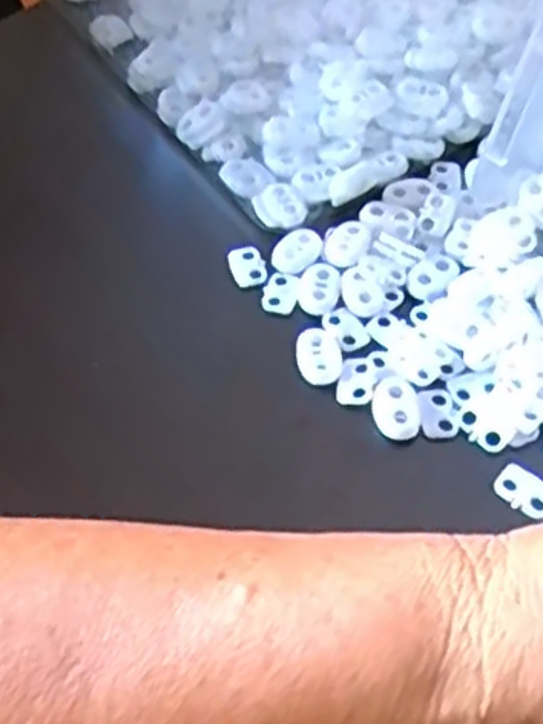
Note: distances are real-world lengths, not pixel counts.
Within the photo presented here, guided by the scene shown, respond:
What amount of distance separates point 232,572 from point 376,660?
37 mm

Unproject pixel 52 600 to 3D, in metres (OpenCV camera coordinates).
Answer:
(-0.052, 0.056, 0.223)

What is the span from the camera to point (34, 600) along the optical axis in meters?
0.223

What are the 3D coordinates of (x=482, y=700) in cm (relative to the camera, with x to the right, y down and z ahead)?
(4.2, 6.9, 20.6)

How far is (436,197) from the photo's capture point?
1.268 ft

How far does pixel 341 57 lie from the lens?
16.69 inches

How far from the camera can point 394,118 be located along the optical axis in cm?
39.9

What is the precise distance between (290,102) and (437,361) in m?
0.143

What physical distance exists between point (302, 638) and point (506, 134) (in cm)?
22.1

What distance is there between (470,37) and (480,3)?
0.96 inches

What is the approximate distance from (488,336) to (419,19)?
173 mm

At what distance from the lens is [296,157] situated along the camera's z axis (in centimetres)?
39.5

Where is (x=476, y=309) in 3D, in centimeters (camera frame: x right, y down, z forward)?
(7.4, -2.0, 35.4)

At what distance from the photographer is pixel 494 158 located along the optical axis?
0.358 meters

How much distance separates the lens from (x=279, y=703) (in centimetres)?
21.1

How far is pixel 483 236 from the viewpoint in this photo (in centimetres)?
36.7

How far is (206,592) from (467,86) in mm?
277

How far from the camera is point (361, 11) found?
43.7 cm
